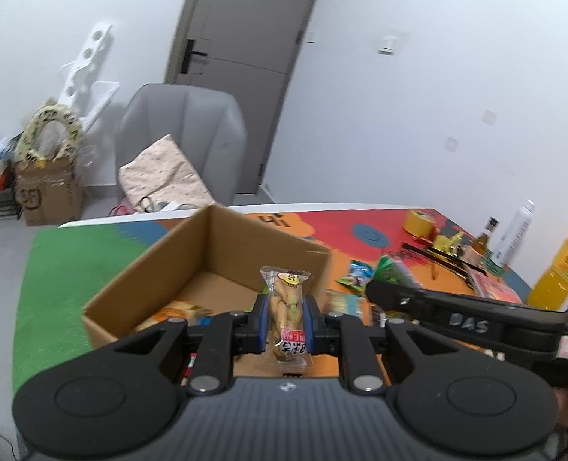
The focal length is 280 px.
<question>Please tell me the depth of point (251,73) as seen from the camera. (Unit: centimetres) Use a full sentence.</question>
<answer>Point (251,73) appears at a camera distance of 170.7 centimetres.</answer>
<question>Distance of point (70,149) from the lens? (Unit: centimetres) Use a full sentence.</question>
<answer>The distance between the lens and point (70,149) is 111.5 centimetres.</answer>
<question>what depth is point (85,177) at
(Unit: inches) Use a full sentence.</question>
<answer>The range from the camera to point (85,177) is 59.4 inches.</answer>
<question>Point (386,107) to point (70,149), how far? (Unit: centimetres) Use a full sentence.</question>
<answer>Going straight from point (386,107) to point (70,149) covers 163.1 centimetres.</answer>
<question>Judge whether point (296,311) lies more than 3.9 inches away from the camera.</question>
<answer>yes</answer>
